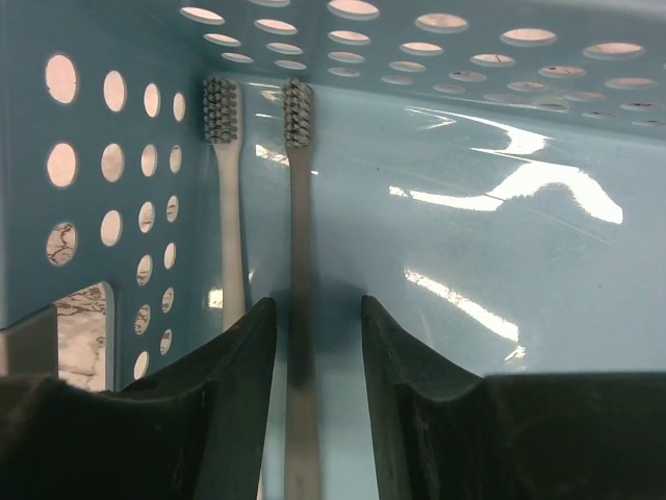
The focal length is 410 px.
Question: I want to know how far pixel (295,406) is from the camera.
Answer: I'd estimate 6.2 in.

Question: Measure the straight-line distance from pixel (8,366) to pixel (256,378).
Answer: Around 2.1 in.

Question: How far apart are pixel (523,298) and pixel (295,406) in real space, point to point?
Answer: ~3.8 in

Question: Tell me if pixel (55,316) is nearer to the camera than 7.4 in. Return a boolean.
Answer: true

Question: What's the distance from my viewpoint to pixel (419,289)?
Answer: Around 5.9 in.

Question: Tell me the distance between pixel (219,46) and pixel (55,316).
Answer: Somewhere around 2.8 in.

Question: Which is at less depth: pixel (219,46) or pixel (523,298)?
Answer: The nearer one is pixel (219,46).

